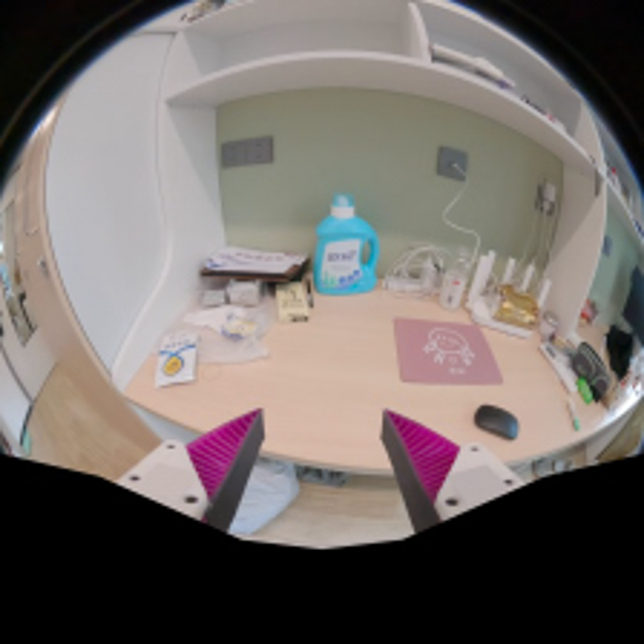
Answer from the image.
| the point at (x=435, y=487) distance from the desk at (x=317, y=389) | 39.5 centimetres. |
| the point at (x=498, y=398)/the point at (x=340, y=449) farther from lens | The point at (x=498, y=398). |
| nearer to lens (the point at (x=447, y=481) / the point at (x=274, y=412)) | The point at (x=447, y=481). |
